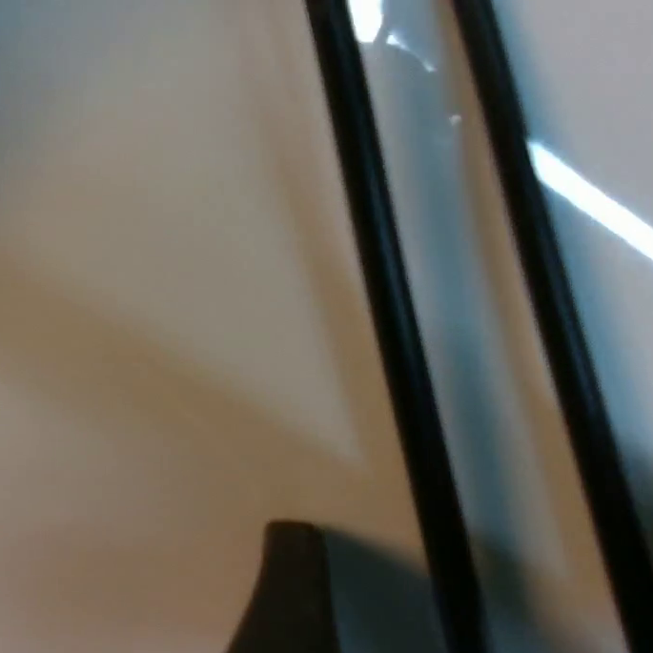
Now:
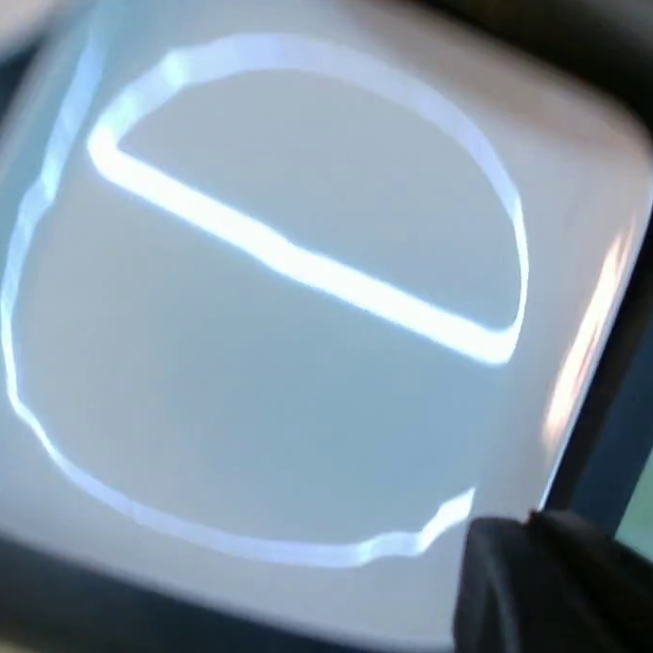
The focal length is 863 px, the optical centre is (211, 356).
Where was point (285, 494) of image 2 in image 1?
out of view
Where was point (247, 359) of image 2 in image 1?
out of view
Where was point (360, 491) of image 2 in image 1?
out of view
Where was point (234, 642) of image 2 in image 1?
out of view
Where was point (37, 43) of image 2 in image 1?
out of view
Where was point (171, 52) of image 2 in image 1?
out of view
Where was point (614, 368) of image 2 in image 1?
out of view
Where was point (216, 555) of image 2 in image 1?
out of view
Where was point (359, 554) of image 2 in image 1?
out of view
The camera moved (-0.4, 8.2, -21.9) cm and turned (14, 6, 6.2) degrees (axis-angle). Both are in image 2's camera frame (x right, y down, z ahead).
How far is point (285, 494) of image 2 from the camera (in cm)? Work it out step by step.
Match in image 1: out of view, so can't triangulate
Depth by eye ≈ 32.8 cm
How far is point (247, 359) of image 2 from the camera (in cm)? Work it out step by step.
Match in image 1: out of view, so can't triangulate
Depth by eye ≈ 32.8 cm
